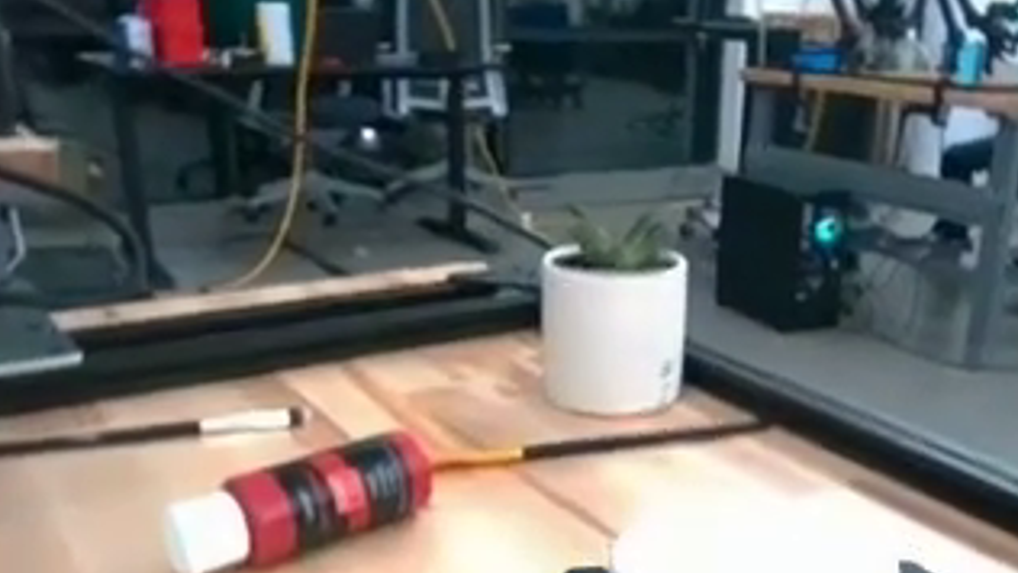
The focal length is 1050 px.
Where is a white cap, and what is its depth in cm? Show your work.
Position in the image: (204, 519)
Edge pixels: (166, 546), (247, 525)
Span in the image = √((247 − 166)² + (546 − 525)²) = 84 px
Real span ≈ 2.8 cm
Depth = focal length × real span ÷ span in the image = 1050 × 2.8 ÷ 84 = 35.0 cm
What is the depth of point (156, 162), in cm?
457.0
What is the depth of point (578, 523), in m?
0.43
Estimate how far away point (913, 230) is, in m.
3.79
